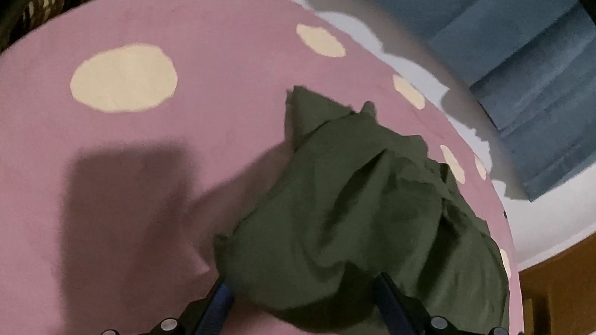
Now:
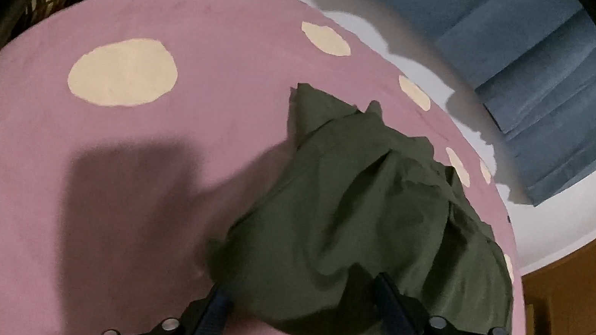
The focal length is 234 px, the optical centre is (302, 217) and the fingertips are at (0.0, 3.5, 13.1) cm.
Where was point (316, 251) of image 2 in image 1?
[313, 246]
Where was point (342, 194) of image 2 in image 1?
[338, 192]
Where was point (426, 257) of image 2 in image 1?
[420, 252]
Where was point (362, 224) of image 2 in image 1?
[358, 221]
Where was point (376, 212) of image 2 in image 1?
[371, 209]
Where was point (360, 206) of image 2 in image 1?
[355, 204]
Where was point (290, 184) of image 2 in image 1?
[289, 184]
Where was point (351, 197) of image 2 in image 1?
[347, 196]
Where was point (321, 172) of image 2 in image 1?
[317, 172]
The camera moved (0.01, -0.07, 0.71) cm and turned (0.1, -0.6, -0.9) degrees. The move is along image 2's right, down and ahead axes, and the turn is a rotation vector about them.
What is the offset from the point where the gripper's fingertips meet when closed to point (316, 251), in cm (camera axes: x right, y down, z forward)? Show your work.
In image 1: (313, 246)
Lens distortion: small
Corrected for the turn = (313, 246) rotated by (-0.1, 0.6, 0.9) degrees = (315, 247)
Parallax in y = 247 - 251 = -4 px, too small to triangulate
Depth by eye ≈ 12.5 cm
Right of the camera = (x - centre x) × depth / focal length = (316 - 302) × 12.5 / 234 = 0.7 cm
Down from the camera = (y - centre y) × depth / focal length = (251 - 217) × 12.5 / 234 = 1.8 cm
From the fingertips = (right, down, depth) - fingertips = (0.7, 1.8, 12.5) - (0.0, 3.5, 13.1) = (0.7, -1.7, -0.6) cm
Would closing now pinch that exact spot? maybe
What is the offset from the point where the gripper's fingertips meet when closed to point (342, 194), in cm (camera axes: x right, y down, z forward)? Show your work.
In image 1: (338, 192)
Lens distortion: small
Corrected for the turn = (338, 192) rotated by (-0.1, 0.6, 0.9) degrees = (341, 193)
Parallax in x = 341 - 342 = -1 px, too small to triangulate
Depth by eye ≈ 15.3 cm
Right of the camera = (x - centre x) × depth / focal length = (342 - 302) × 15.3 / 234 = 2.6 cm
Down from the camera = (y - centre y) × depth / focal length = (194 - 217) × 15.3 / 234 = -1.5 cm
From the fingertips = (right, down, depth) - fingertips = (2.6, -1.5, 15.3) - (0.0, 3.5, 13.1) = (2.6, -5.0, 2.2) cm
Would closing now pinch that exact spot? no
